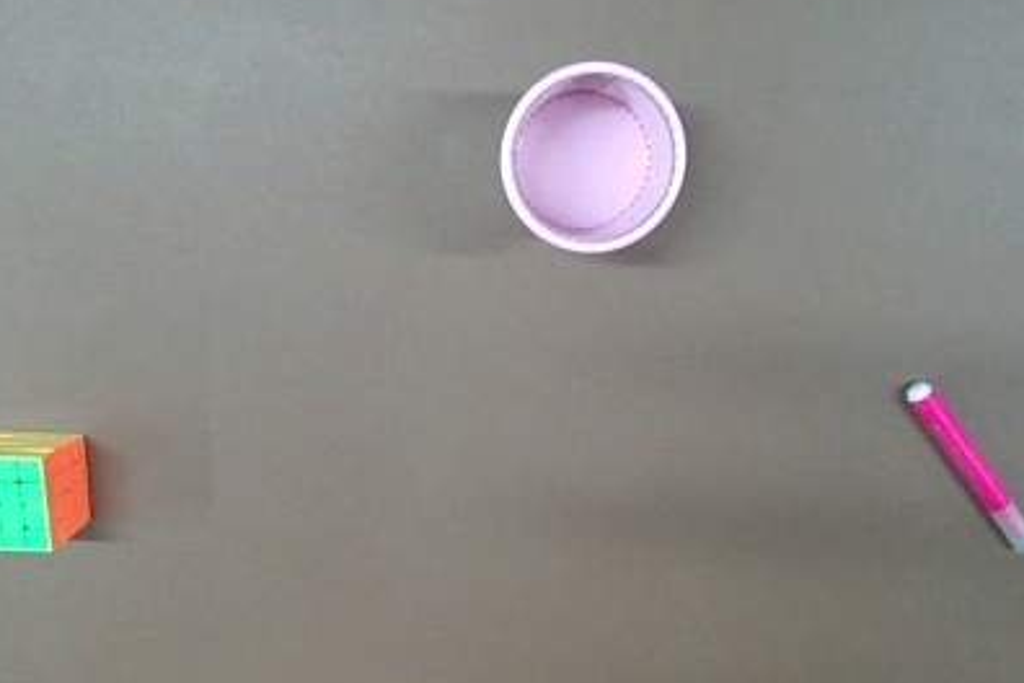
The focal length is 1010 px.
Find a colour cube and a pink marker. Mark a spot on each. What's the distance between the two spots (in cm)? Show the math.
Colour cube: at (16, 479), depth: about 59.1 cm
Pink marker: at (924, 402), depth: about 60.3 cm
Gap across the image: about 54.5 cm
Depth gap = 60.3 - 59.1 = 1.2 cm
Total distance = sqrt(gap across the image^2 + depth gap^2) = sqrt(54.5^2 + 1.2^2) = 54.5 cm
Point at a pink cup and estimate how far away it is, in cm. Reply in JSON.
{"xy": [590, 143], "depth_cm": 57.5}
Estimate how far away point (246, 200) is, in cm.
59.7
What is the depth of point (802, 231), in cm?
58.7
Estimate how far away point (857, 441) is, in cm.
62.0
